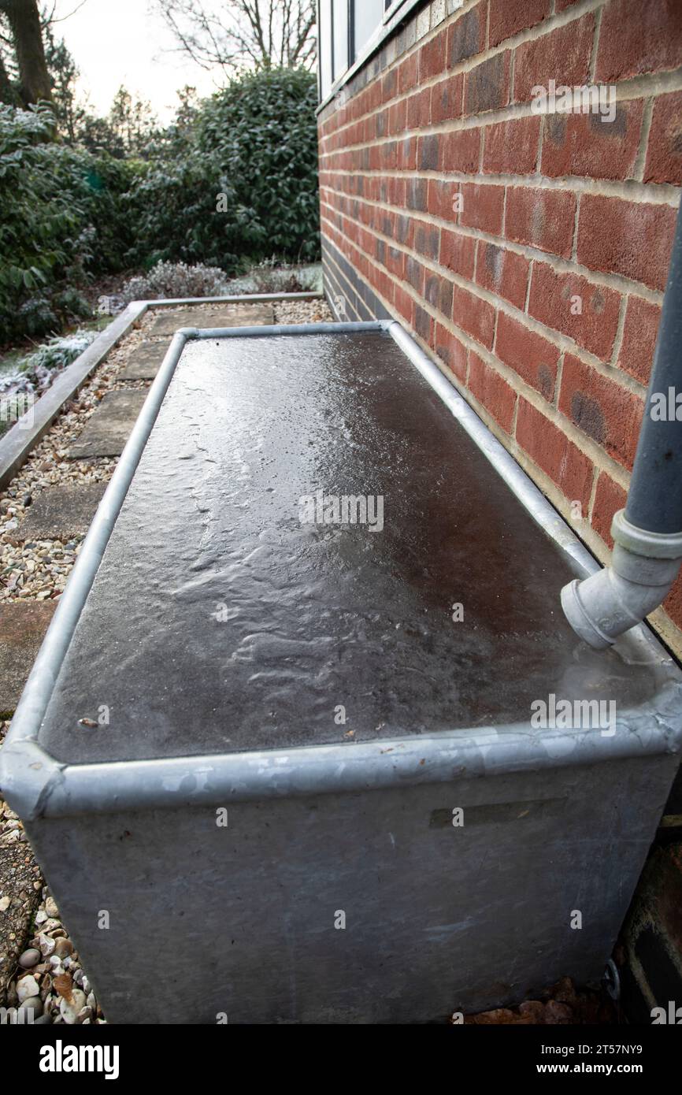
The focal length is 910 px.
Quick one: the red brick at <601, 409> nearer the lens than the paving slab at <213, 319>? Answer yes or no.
yes

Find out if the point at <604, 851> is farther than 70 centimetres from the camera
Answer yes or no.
yes

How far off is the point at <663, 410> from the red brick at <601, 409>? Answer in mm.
My estimate is 135 millimetres.

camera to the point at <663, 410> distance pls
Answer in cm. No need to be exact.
Around 83 centimetres.

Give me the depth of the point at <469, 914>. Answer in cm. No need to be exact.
The depth is 91 centimetres.

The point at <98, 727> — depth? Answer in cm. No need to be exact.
87 centimetres from the camera.

